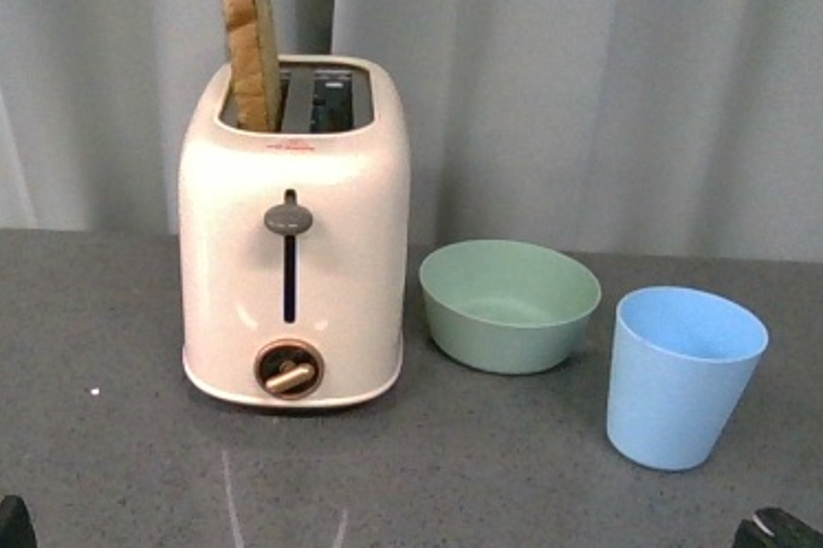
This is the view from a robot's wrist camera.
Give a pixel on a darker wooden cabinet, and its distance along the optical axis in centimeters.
darker wooden cabinet not found
Where in the image can you see the brown slice?
(x=249, y=40)
